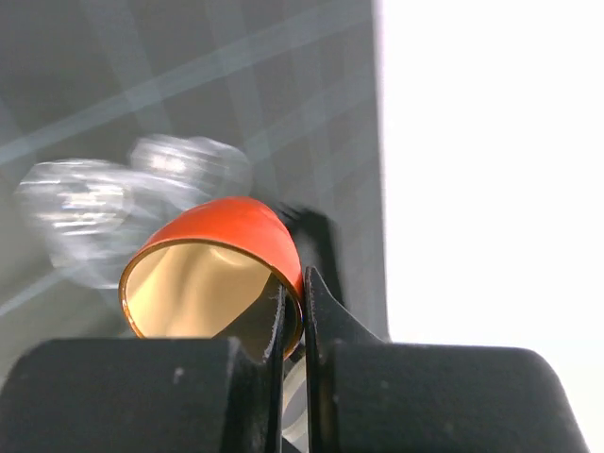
| pixel 278,158 range from camera (cm) | 49.1 |
| pixel 477,335 range from camera (cm) | 89.2 |
| pixel 67,227 range from camera (cm) | 30.5 |
| pixel 485,263 range from camera (cm) | 73.9 |
| pixel 279,341 range from camera (cm) | 7.7 |
